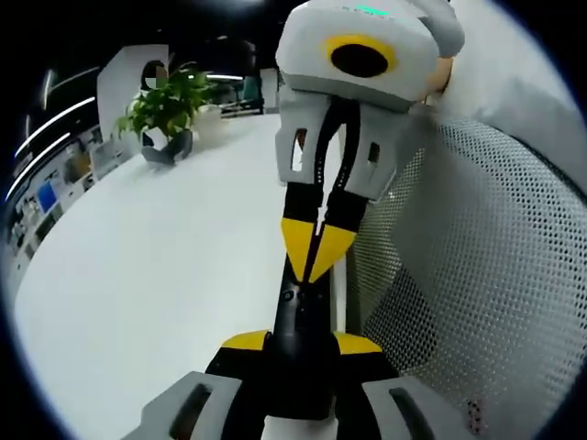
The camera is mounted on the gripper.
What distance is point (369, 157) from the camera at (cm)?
11.6 centimeters, roughly.
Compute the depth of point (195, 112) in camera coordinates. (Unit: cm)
Depth: 43.3 centimeters.
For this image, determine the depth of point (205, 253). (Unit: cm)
About 18.9 centimeters from the camera.
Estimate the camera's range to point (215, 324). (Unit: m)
0.131 meters from the camera.
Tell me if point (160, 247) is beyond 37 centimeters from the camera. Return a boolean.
False
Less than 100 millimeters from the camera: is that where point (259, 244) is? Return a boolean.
False
